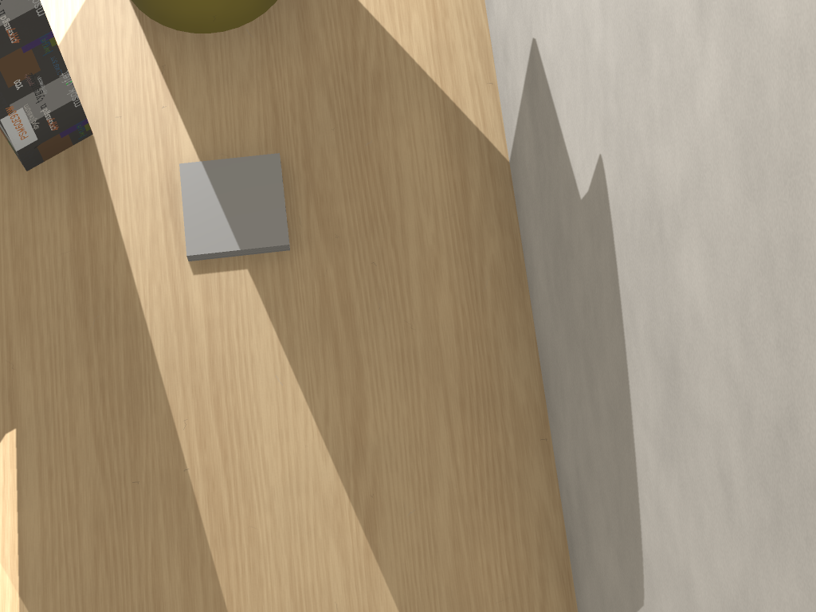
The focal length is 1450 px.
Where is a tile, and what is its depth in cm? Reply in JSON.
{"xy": [233, 207], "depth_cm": 67.4}
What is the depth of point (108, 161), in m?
0.689
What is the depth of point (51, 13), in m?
0.717
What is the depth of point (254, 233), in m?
0.670
